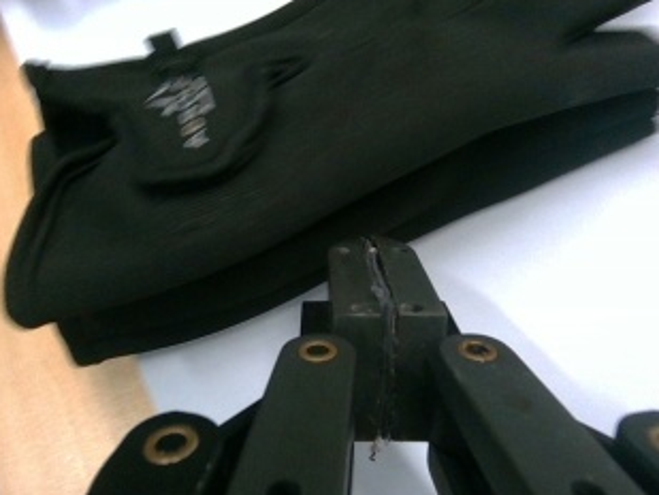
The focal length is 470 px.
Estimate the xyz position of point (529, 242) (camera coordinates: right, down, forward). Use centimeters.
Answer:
(6.1, -0.2, 14.1)

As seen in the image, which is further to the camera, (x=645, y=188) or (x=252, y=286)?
(x=645, y=188)

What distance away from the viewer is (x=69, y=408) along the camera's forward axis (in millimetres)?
132

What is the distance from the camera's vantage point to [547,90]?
11.9 cm

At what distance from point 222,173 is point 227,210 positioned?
0.012 m

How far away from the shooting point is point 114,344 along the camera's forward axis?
119mm

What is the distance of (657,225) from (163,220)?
0.141 meters

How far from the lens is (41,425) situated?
0.130 metres

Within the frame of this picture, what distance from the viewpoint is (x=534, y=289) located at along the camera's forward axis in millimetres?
134

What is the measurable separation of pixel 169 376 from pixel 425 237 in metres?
0.083

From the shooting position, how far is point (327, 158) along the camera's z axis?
0.120 metres

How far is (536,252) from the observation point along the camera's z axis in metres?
0.139

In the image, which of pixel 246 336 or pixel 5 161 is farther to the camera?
pixel 5 161

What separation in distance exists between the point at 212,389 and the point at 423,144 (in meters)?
0.084

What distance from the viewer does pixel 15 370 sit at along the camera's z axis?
0.138 metres

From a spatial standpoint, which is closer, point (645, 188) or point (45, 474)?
point (45, 474)

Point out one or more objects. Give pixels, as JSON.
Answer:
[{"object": "black gloves", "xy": [303, 154]}]

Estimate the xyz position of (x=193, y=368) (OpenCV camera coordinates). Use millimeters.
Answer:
(-37, 33, 125)
